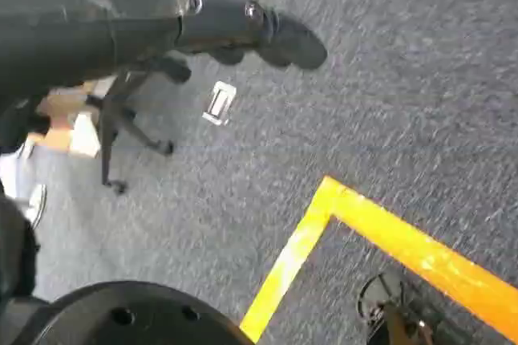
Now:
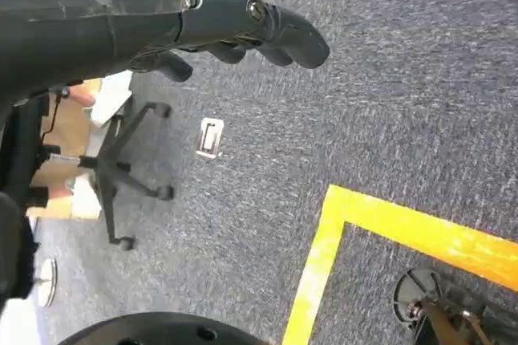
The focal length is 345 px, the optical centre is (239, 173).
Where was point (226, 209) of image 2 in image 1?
[221, 176]
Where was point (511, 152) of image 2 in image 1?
[506, 186]
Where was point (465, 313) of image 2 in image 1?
[421, 323]
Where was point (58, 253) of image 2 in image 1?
[49, 183]
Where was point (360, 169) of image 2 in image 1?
[358, 168]
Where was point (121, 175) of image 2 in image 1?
[124, 120]
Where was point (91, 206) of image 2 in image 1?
[89, 144]
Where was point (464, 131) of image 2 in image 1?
[467, 155]
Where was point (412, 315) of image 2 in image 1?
[372, 314]
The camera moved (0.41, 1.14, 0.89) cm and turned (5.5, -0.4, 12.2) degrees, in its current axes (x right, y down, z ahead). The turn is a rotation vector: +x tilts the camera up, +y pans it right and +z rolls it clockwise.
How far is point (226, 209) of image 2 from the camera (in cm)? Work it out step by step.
Match in image 1: (221, 176)
Lens distortion: small
Corrected for the turn = (221, 176) rotated by (-5.5, 0.4, -12.2) degrees = (228, 213)
Disparity in y = 213 − 209 = 4 px, too small to triangulate
Depth by eye ≈ 97.0 cm
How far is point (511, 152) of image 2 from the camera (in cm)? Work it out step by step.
Match in image 1: (506, 186)
Lens distortion: too large to triangulate
Depth by eye ≈ 45.6 cm
